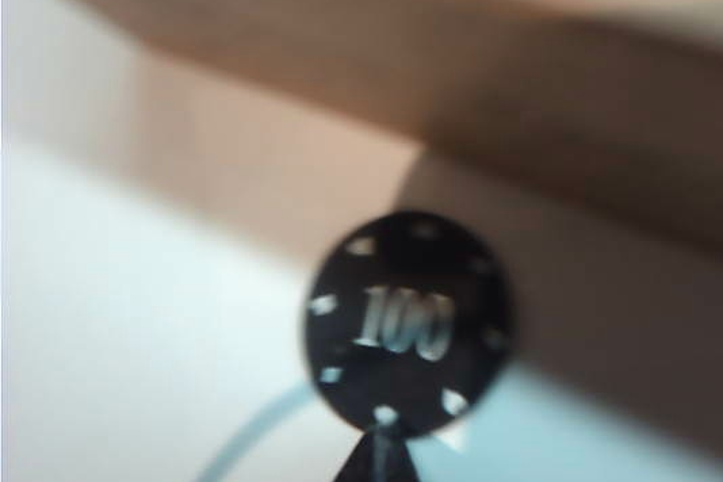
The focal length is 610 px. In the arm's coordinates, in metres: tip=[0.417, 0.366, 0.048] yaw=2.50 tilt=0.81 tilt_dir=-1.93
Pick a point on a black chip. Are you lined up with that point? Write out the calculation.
Black chip: at (408, 305)
Where the gripper would land, going straight down: (387, 433)
Gap right in the image ≈ 0.004 m
Gap up in the image ≈ 0.020 m
Image right, in the arm's axes = (cos(yaw), sin(yaw)) = (cos(2.50), sin(2.50)) = (-0.801, 0.598)
Image up, in the arm's axes = (-sin(yaw), cos(yaw)) = (-0.598, -0.801)
Move = gap right × image right + gap up × image up = 0.004 × (-0.801, 0.598) + 0.020 × (-0.598, -0.801) = (-0.015, -0.014) m
New position = tip + move = (0.417, 0.366) + (-0.015, -0.014) = (0.402, 0.352) m
Length of the move = √((-0.015)² + (-0.014)²) = 0.021 m
Lined up (within 0.02 m)? 0.021 ≥ 0.02, so no
